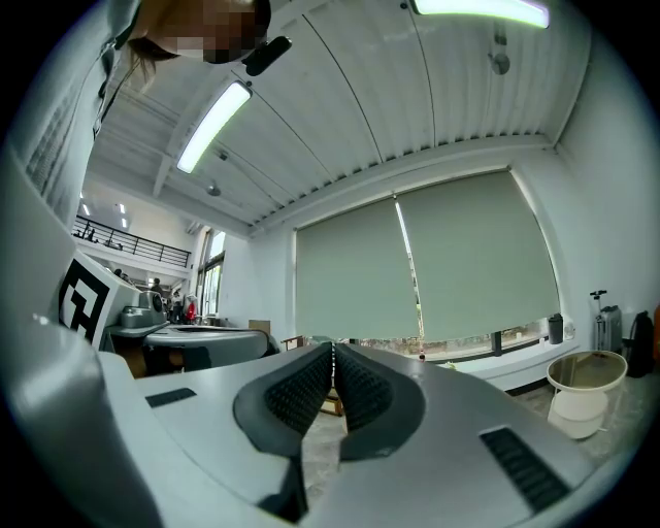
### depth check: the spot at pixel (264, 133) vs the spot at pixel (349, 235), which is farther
the spot at pixel (349, 235)

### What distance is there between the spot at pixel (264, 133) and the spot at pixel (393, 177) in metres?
1.8 m

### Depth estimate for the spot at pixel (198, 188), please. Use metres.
1.9 m

